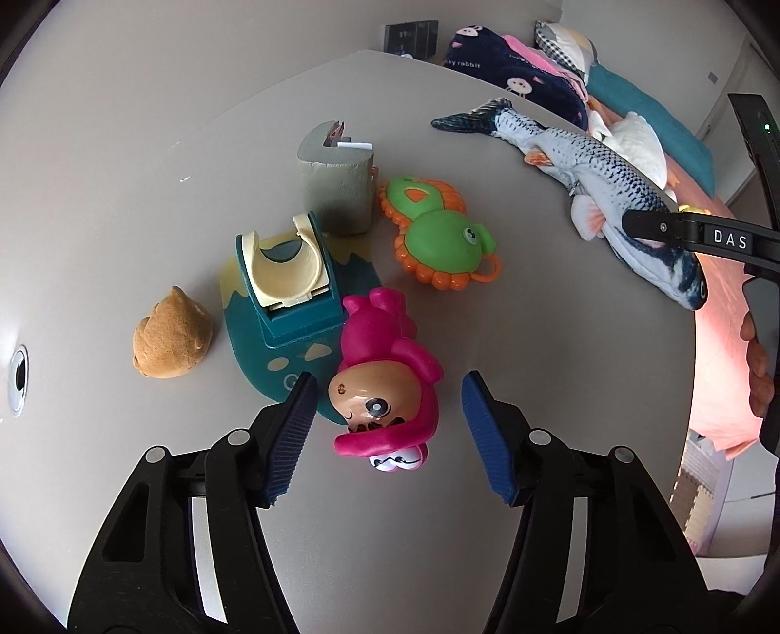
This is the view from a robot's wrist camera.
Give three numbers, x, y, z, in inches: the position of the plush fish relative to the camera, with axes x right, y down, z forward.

(5.6, -3.2, 5.9)

